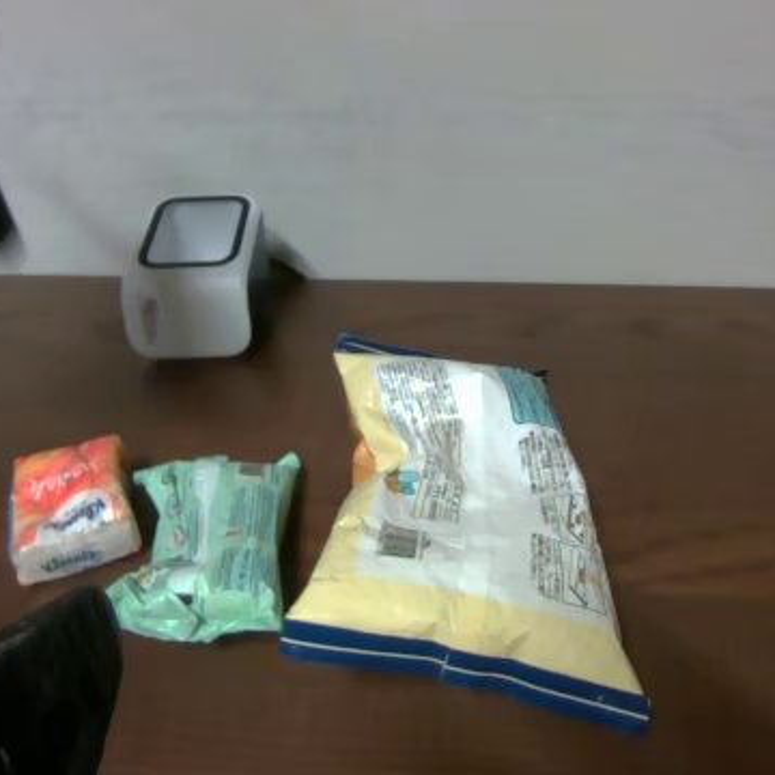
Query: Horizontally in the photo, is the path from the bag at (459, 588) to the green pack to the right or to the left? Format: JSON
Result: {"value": "left"}
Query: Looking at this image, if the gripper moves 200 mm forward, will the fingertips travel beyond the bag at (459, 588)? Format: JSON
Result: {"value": true}
